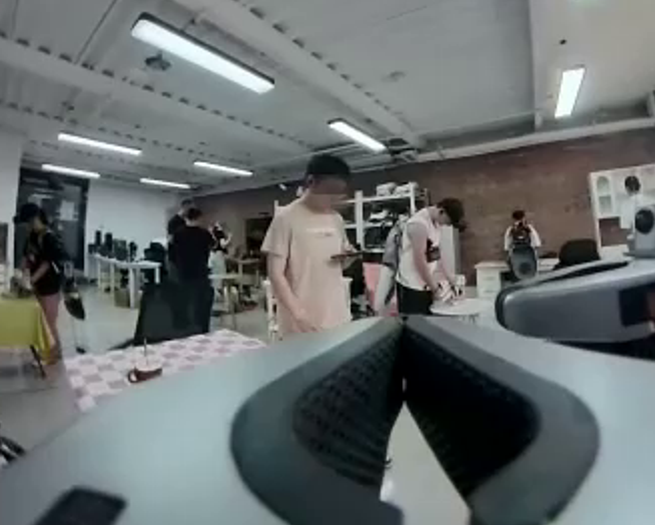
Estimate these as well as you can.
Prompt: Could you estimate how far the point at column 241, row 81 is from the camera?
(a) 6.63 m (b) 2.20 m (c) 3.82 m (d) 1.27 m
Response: (b)

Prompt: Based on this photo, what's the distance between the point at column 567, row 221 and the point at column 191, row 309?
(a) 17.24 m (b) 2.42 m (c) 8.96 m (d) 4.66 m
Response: (d)

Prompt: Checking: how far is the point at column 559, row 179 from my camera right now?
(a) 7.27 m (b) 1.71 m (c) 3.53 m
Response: (c)

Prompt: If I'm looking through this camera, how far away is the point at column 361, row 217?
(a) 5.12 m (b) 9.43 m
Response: (a)

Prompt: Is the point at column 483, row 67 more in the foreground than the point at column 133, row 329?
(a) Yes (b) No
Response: (a)

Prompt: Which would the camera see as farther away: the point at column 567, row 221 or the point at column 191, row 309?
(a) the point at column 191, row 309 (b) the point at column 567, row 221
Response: (b)

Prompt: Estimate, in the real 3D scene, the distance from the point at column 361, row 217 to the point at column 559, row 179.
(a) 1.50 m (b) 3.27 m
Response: (b)

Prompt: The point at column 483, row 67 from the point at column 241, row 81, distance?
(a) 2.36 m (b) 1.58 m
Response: (a)

